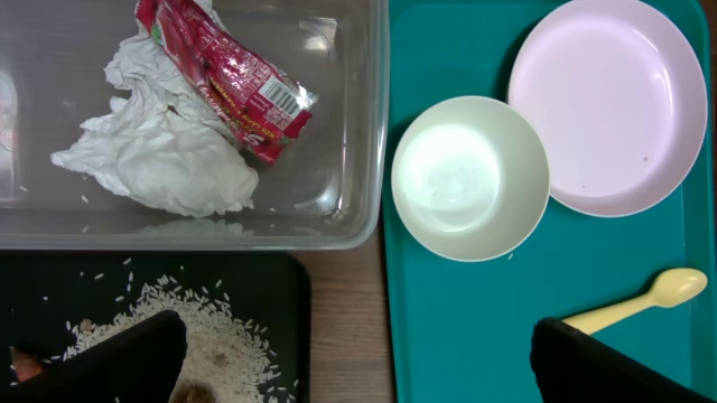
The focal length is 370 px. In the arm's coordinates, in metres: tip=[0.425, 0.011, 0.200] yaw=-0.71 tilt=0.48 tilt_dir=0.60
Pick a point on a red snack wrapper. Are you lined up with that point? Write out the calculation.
Red snack wrapper: pixel (260, 102)
Going straight down, the gripper lands at: (324, 246)
Gap right in the image: about -0.049 m
Gap up in the image: about 0.107 m
Image right, in the arm's axes = (cos(yaw), sin(yaw)) = (cos(-0.71), sin(-0.71)) = (0.758, -0.652)
Image up, in the arm's axes = (-sin(yaw), cos(yaw)) = (0.652, 0.758)
Move = gap right * image right + gap up * image up = -0.049 * (0.758, -0.652) + 0.107 * (0.652, 0.758) = (0.033, 0.113) m
Goal = tip + move = (0.425, 0.011) + (0.033, 0.113) = (0.458, 0.124) m
Length of the move = sqrt(0.033^2 + 0.113^2) = 0.118 m
Lined up (within 0.02 m)? 0.118 >= 0.02, so no
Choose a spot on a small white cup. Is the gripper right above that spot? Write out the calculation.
Small white cup: pixel (472, 172)
Going straight down, the gripper lands at: (324, 246)
Gap right in the image: about 0.122 m
Gap up in the image: about 0.062 m
Image right, in the arm's axes = (cos(yaw), sin(yaw)) = (cos(-0.71), sin(-0.71)) = (0.758, -0.652)
Image up, in the arm's axes = (-sin(yaw), cos(yaw)) = (0.652, 0.758)
Move = gap right * image right + gap up * image up = 0.122 * (0.758, -0.652) + 0.062 * (0.652, 0.758) = (0.133, -0.033) m
Goal = tip + move = (0.425, 0.011) + (0.133, -0.033) = (0.558, -0.022) m
Length of the move = sqrt(0.133^2 + (-0.033)^2) = 0.137 m
Lined up (within 0.02 m)? 0.137 >= 0.02, so no
